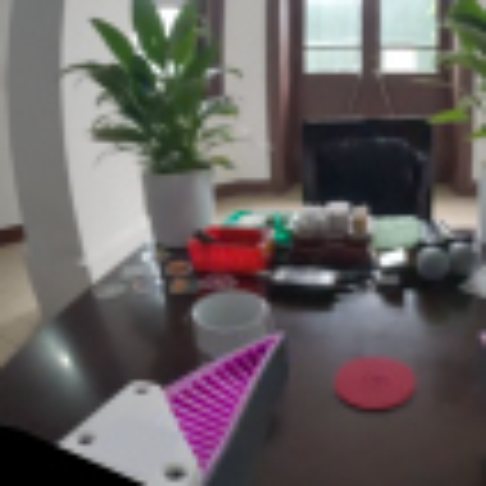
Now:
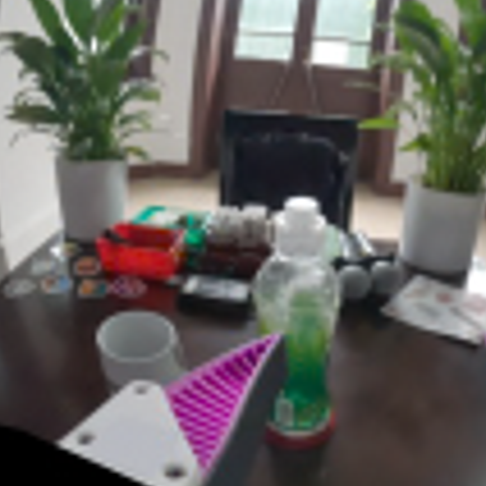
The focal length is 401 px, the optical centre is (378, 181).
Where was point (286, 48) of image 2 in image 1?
[355, 59]
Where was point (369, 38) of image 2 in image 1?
[434, 42]
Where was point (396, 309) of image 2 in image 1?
[474, 286]
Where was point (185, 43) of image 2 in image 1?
[255, 62]
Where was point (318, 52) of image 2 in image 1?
[387, 60]
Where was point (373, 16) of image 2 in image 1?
[436, 19]
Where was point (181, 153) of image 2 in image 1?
[262, 168]
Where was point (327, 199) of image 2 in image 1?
[407, 194]
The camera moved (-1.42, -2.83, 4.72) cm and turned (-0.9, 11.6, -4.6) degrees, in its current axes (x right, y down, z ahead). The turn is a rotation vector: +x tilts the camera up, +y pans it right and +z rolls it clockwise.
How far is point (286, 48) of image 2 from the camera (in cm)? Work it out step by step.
Match in image 1: (355, 59)
Lens distortion: too large to triangulate
Depth by eye ≈ 346.4 cm
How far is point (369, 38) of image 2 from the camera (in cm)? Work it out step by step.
Match in image 1: (434, 42)
Lens distortion: too large to triangulate
Depth by eye ≈ 357.8 cm
